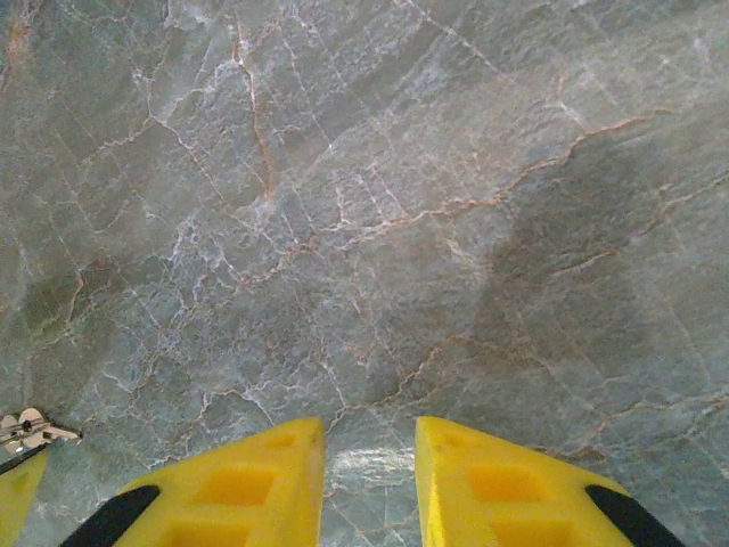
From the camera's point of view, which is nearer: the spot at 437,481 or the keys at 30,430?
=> spot at 437,481
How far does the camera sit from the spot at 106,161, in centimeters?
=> 13
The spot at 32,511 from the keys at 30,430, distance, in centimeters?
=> 4
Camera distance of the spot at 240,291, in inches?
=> 5
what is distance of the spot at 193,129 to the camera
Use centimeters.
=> 12
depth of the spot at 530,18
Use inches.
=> 3
